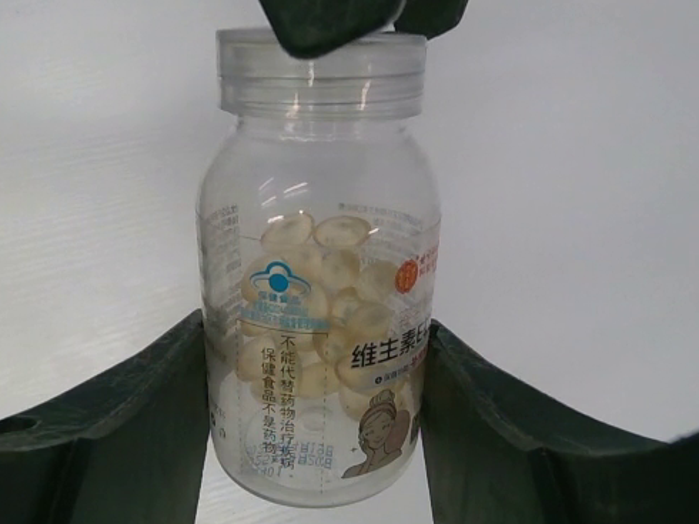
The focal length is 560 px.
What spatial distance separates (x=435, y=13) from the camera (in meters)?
0.128

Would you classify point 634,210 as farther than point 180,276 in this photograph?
Yes

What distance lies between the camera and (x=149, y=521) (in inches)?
3.59

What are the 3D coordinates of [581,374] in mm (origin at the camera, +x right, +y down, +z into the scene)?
(173, 84, 423)

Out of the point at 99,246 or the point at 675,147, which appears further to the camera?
the point at 675,147

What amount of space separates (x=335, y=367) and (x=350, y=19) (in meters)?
0.060

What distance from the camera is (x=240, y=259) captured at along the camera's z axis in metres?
0.100

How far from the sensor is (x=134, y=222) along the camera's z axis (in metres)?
0.357

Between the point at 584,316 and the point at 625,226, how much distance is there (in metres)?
0.081

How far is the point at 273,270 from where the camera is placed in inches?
3.85

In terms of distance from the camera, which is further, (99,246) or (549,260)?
(549,260)

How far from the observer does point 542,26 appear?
1.457ft

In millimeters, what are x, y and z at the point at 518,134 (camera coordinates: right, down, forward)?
(128, -97, 429)

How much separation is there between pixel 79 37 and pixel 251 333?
1.122 feet

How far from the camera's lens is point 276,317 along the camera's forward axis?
101mm

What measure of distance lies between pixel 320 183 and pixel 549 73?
40.5 cm

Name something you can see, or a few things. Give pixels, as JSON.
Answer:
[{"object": "clear bottle", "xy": [321, 346]}]

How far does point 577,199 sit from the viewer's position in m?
0.436
